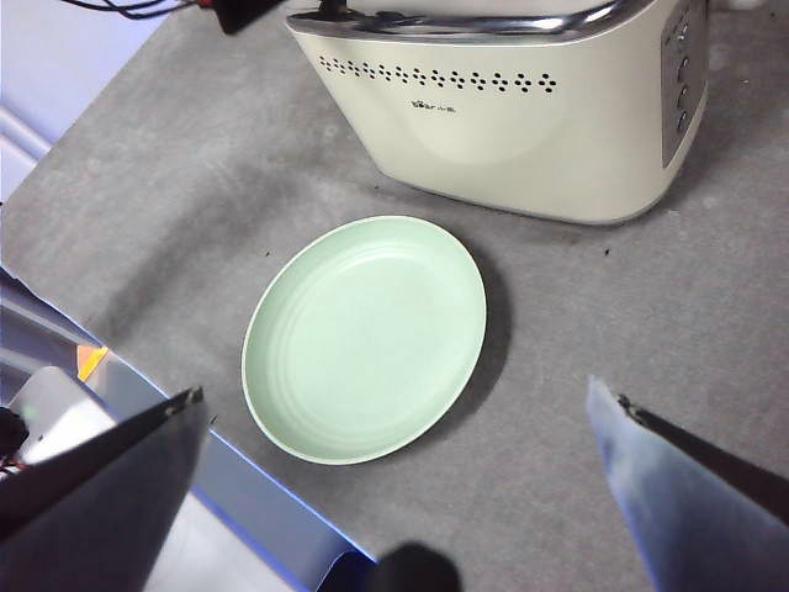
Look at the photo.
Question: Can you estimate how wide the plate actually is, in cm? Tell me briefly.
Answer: That'd be about 20 cm.

